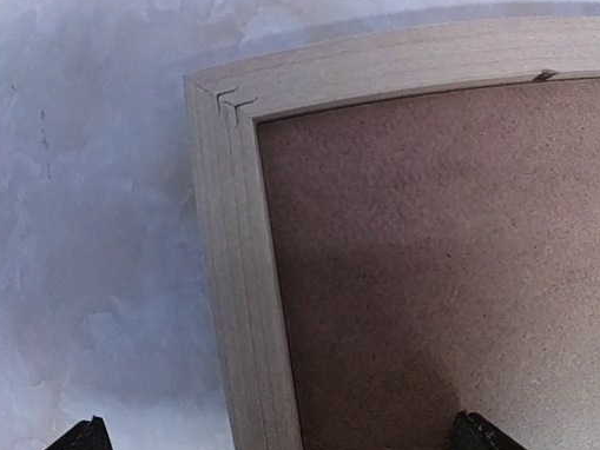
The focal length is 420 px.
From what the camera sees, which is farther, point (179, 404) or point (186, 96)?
point (179, 404)

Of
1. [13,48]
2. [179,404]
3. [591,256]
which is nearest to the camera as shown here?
[591,256]

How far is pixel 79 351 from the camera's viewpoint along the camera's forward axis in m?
0.135

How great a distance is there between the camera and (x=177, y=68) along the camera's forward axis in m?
0.137

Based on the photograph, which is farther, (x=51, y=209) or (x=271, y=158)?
(x=51, y=209)

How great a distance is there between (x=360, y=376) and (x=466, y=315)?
1.23 inches

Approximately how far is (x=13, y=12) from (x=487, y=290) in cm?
23.3

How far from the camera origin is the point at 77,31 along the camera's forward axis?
14.6 centimetres

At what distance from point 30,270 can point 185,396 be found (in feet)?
0.266

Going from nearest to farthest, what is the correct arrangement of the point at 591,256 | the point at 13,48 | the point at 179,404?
the point at 591,256, the point at 179,404, the point at 13,48

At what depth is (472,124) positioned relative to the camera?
101 mm

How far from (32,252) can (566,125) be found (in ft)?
0.620

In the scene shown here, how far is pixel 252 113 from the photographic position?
10.5 cm

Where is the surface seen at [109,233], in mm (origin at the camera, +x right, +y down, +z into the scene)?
(-67, 3, 136)

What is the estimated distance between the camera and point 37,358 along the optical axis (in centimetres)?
13.8

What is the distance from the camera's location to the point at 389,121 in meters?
0.104

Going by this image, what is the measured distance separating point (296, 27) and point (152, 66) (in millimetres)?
54

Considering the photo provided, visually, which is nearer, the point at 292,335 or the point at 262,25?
the point at 292,335

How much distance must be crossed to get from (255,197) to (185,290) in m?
0.047

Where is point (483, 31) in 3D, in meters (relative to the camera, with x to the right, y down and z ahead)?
(0.050, -0.052, 0.097)

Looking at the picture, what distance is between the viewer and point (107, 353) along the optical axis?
13.3 cm

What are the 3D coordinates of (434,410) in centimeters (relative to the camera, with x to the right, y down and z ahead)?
(3.6, 4.8, 9.8)

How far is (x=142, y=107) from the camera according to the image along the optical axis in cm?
13.8
